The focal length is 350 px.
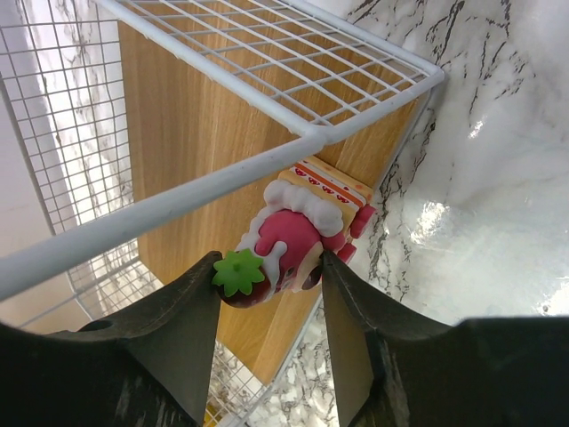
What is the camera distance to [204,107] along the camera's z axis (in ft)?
0.648

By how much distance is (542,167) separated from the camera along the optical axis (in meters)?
0.121

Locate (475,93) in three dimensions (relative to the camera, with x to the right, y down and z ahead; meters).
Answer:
(0.067, -0.043, 0.124)

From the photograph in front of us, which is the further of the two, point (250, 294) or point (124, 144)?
point (124, 144)

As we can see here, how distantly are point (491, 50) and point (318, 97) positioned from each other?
64 millimetres

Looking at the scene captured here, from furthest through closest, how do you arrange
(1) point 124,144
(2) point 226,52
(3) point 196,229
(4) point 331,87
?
(1) point 124,144
(3) point 196,229
(2) point 226,52
(4) point 331,87

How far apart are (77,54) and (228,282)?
27.9cm

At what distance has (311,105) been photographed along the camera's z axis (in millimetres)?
153

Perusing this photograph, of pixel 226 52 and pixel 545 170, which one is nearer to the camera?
pixel 545 170

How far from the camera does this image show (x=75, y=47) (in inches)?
11.36

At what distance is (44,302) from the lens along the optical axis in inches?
21.64

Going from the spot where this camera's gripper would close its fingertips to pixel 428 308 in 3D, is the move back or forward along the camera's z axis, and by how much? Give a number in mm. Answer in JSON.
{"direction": "forward", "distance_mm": 31}

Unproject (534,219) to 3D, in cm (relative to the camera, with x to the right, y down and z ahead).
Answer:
(9.3, 0.1, 13.0)

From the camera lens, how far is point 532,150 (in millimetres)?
120

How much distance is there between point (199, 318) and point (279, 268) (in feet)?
0.112

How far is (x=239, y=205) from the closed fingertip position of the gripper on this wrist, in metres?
0.078

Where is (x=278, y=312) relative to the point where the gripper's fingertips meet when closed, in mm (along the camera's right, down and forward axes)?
(0, 49, 97)

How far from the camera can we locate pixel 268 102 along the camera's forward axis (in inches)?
3.02

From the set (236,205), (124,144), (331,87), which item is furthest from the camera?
(124,144)

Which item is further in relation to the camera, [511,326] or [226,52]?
[226,52]

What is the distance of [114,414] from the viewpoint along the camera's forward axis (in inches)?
2.37

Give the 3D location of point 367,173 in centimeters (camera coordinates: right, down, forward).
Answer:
(3.6, -1.9, 15.8)

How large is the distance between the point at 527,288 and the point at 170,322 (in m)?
0.141

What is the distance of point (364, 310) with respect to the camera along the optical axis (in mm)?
84

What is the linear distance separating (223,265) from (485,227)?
0.107m

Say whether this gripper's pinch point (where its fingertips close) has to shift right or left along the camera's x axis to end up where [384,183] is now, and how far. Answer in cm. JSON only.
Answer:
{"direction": "right", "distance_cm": 5.2}

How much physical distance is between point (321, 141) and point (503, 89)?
0.083 meters
